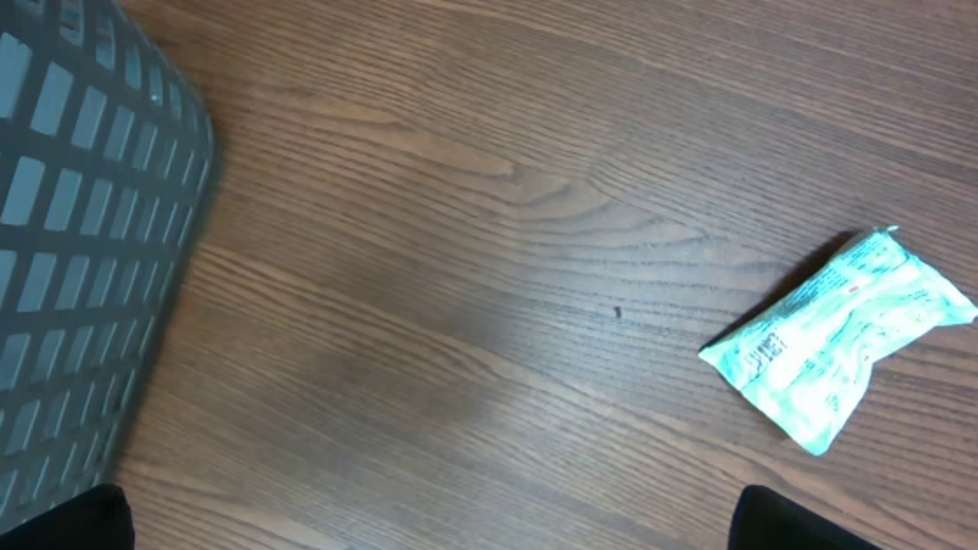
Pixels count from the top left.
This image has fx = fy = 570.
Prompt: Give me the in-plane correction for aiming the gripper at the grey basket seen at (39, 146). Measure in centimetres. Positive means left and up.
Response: (14.7, 3.6)

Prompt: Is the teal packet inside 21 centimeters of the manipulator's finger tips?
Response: No.

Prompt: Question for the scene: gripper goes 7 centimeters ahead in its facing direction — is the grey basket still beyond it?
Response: Yes.

